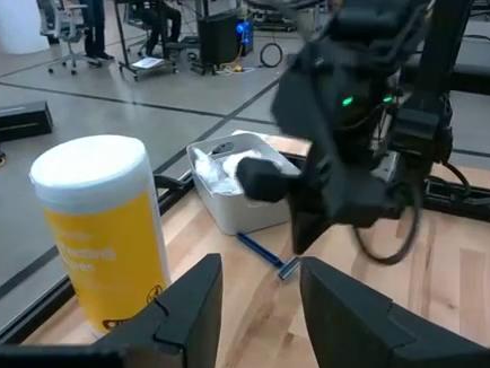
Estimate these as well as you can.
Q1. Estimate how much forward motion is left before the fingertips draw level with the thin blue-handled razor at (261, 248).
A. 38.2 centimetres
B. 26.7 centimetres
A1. A

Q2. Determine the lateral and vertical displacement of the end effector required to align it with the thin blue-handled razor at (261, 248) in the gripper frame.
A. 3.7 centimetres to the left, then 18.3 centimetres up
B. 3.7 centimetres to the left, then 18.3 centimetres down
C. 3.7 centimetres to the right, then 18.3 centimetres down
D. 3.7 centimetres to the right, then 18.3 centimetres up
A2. C

